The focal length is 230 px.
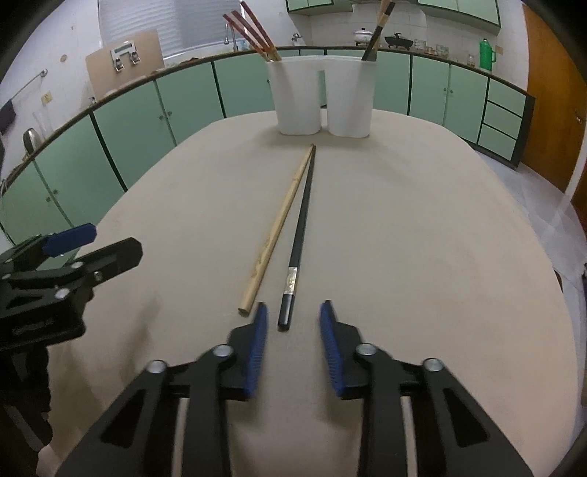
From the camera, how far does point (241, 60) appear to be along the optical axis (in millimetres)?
1168

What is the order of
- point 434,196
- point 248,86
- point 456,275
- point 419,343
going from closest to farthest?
point 419,343, point 456,275, point 434,196, point 248,86

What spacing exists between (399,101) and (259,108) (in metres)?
1.30

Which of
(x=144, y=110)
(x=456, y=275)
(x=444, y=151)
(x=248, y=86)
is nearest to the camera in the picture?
(x=456, y=275)

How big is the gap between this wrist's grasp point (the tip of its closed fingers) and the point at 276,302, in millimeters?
13

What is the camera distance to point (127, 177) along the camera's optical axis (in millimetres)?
1054

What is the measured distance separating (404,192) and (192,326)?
0.21 meters

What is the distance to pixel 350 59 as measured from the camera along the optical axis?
0.632 feet

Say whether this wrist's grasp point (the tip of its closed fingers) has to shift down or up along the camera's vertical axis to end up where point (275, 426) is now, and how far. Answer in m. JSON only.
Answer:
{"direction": "down", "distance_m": 0.049}

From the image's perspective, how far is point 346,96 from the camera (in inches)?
9.40

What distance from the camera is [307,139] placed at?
29.0 centimetres

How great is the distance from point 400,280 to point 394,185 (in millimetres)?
111

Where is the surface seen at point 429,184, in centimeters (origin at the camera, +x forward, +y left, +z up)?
(19.9, -14.2, 6.9)

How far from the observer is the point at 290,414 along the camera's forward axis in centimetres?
8.8

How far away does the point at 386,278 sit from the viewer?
0.438 ft

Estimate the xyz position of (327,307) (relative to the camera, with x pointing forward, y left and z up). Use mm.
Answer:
(115, -18, -30)

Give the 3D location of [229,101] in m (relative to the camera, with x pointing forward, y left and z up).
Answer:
(1.320, 0.462, 1.068)

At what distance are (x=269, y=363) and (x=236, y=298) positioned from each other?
47mm

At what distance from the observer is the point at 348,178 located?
0.21m

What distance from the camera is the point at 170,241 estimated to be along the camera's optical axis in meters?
0.18

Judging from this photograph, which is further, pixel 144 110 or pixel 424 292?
pixel 144 110

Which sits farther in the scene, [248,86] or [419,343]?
[248,86]

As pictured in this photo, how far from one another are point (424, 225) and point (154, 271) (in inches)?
8.74

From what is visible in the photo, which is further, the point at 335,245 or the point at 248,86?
the point at 248,86

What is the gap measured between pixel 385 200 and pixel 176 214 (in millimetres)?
201

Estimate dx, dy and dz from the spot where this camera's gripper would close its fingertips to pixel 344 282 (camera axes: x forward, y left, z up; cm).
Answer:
(0.6, -3.0, 1.7)

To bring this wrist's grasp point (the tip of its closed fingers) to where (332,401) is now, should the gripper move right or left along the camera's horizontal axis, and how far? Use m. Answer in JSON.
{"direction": "right", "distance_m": 0.018}
